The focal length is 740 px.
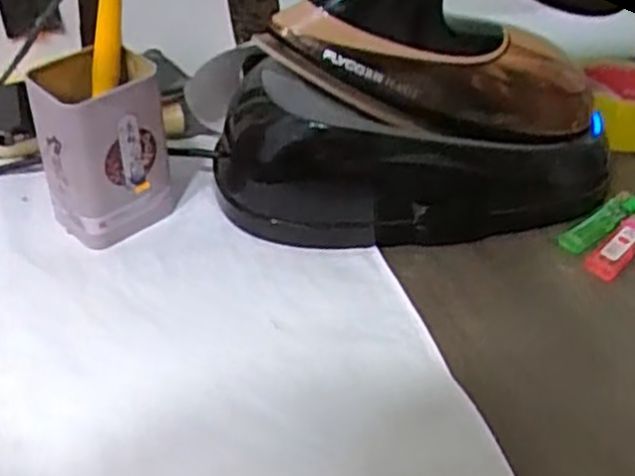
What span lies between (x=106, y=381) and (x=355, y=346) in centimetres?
14.6

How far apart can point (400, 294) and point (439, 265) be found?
0.137ft

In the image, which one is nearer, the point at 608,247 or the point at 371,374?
the point at 371,374

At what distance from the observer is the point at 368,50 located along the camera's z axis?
0.47 metres

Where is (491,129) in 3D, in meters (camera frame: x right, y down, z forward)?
(0.119, -0.074, 0.505)

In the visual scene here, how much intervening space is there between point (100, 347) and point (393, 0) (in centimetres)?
28.5

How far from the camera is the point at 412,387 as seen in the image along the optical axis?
1.394 ft

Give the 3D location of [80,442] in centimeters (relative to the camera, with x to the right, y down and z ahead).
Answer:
(-12.4, 10.7, 38.8)

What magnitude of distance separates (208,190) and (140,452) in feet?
0.76

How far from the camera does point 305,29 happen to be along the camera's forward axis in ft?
1.56

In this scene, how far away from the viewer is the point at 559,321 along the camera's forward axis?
0.48 meters

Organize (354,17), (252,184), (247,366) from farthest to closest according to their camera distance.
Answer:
(252,184) > (354,17) > (247,366)

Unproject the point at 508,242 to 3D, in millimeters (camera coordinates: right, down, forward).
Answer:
(138, 3, 534)

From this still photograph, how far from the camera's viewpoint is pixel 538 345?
1.512 feet

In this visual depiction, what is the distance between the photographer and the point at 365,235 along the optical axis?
510mm

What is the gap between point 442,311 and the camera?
480 mm

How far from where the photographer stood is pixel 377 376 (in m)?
0.43

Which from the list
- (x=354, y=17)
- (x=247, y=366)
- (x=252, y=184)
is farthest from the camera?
(x=252, y=184)

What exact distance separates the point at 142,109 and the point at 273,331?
0.523 ft

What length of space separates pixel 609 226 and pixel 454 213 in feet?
0.39

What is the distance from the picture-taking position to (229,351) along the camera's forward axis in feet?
1.44

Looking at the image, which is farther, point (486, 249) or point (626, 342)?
point (486, 249)

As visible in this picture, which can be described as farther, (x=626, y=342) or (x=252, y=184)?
(x=252, y=184)
